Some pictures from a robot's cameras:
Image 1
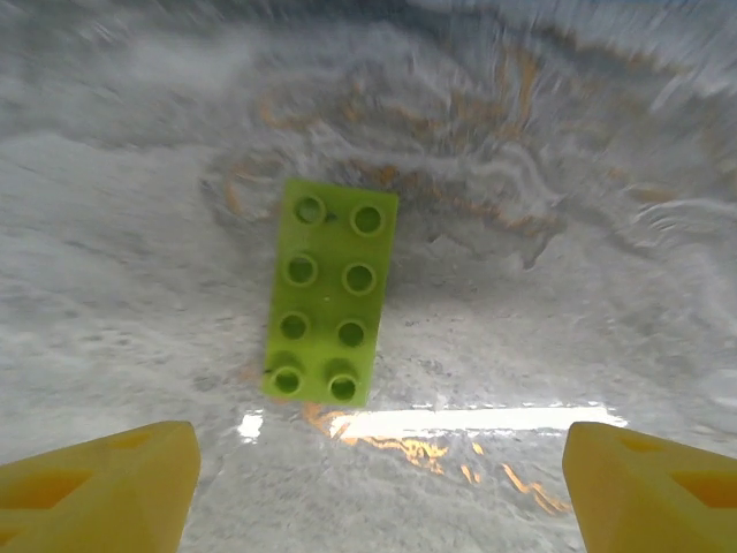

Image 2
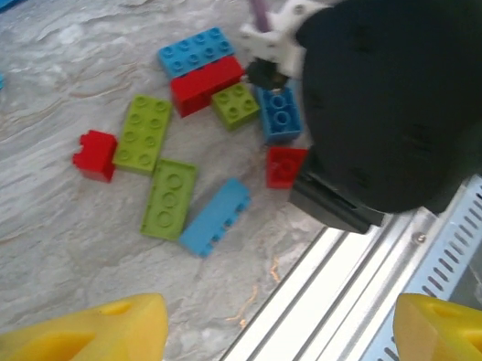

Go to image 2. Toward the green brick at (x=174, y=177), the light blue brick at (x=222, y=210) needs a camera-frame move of 4 cm left, 3 cm up and 2 cm forward.
